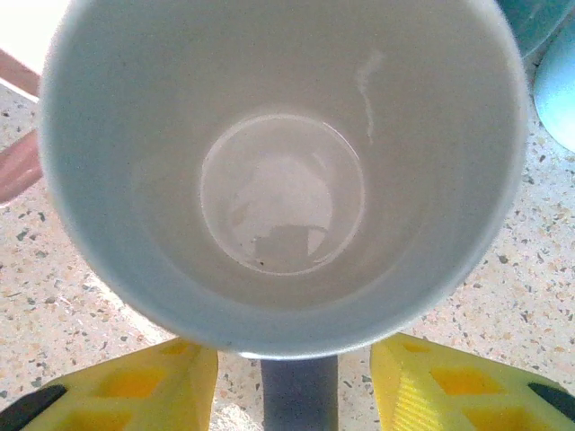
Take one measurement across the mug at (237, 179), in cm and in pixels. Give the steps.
Real size: about 7.9 cm
Edge pixels: (48, 179), (517, 179)
Apparent size = 517 - 48 = 469 px
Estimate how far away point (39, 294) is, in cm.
13.9
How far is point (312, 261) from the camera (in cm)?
14.3
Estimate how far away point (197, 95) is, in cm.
10.7
